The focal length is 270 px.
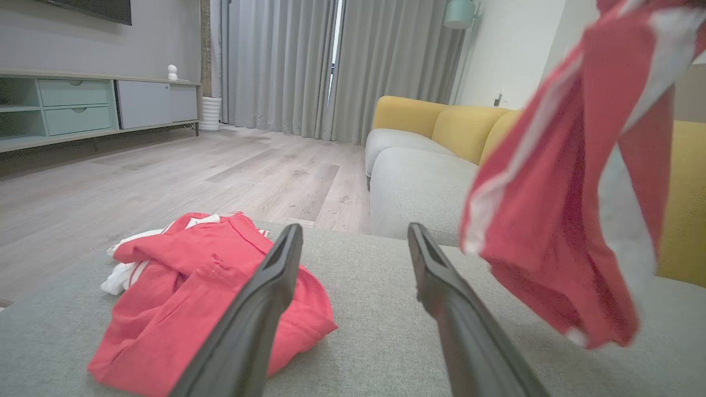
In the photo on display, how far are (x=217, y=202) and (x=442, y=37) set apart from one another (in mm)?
3188

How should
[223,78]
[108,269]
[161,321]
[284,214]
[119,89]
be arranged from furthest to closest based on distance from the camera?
[223,78] > [119,89] > [284,214] > [108,269] > [161,321]

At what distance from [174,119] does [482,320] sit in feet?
9.003

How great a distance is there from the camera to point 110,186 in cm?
130.1

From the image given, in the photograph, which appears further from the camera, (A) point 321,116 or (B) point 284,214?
(A) point 321,116

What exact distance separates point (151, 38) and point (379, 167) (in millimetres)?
2402

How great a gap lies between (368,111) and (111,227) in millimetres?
2998

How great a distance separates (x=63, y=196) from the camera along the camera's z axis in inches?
44.61

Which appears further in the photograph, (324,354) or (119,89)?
(119,89)

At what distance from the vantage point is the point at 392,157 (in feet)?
4.230

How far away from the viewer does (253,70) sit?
3307 mm

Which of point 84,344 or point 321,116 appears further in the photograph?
point 321,116

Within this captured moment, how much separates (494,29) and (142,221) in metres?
2.961

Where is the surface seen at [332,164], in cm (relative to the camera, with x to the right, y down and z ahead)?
(-18.6, -41.8, 238.7)

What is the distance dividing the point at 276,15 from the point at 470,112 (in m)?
2.661

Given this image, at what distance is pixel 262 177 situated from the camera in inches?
69.54

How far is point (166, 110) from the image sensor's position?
2.099 meters

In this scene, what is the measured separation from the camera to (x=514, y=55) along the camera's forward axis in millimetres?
1940

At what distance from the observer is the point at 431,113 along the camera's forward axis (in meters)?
2.572

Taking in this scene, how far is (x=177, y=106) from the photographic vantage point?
2.231m

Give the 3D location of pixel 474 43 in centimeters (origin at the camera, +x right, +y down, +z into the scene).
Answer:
(127.2, -176.8, 277.5)

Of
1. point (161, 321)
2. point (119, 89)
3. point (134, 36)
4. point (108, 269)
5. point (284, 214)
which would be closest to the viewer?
point (161, 321)

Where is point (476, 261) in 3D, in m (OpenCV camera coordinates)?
(0.183, 0.075, 0.400)
